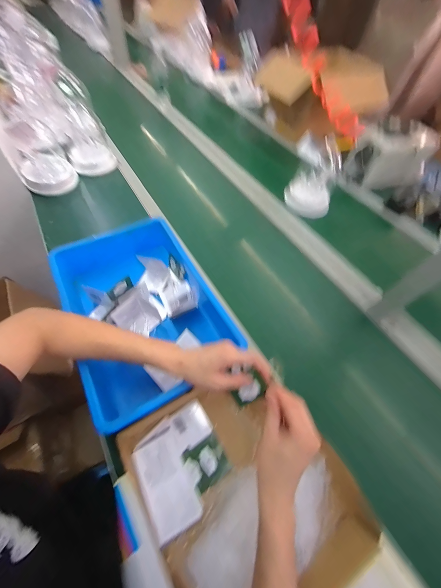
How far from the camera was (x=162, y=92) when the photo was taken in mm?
1175

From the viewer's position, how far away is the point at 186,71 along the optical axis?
4.974ft

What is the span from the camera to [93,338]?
360mm

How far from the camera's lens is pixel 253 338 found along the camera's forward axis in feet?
2.406

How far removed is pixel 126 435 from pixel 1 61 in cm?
118.6

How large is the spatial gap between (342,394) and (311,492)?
0.639 feet

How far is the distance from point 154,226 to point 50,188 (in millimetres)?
422

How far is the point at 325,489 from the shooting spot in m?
0.357

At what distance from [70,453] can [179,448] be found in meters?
0.774

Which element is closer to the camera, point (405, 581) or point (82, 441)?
point (405, 581)

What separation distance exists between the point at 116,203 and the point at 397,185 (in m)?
1.077

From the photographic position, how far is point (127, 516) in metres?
0.362

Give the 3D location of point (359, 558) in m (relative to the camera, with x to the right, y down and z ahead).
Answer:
(0.173, 0.331, 0.295)

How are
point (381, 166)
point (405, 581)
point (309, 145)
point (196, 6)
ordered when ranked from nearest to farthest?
point (405, 581) → point (309, 145) → point (381, 166) → point (196, 6)

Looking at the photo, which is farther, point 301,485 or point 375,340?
point 375,340

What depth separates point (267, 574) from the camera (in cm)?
26.2

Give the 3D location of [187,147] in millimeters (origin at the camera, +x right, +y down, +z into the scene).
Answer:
(-158, -691, 1116)

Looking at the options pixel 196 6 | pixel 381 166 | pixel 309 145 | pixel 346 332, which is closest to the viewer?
pixel 346 332

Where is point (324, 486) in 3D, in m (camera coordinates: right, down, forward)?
(0.158, 0.292, 0.360)

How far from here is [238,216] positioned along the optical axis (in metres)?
0.816

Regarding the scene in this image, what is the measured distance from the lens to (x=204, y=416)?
42.8cm

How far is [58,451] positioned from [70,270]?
772 mm

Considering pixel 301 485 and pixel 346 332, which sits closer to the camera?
pixel 301 485
